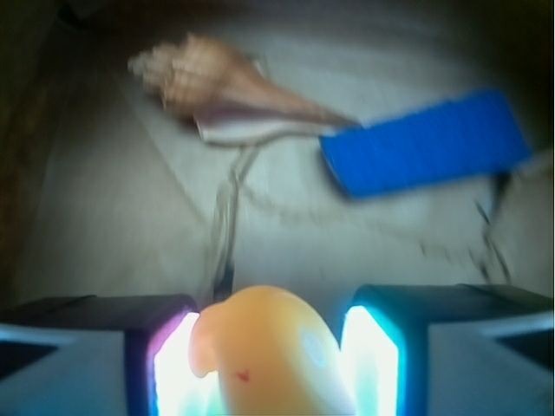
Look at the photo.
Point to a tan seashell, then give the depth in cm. <228, 90>, 9.8 cm
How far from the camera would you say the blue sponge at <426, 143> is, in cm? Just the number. 9.3
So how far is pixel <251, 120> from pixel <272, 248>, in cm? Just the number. 5.0
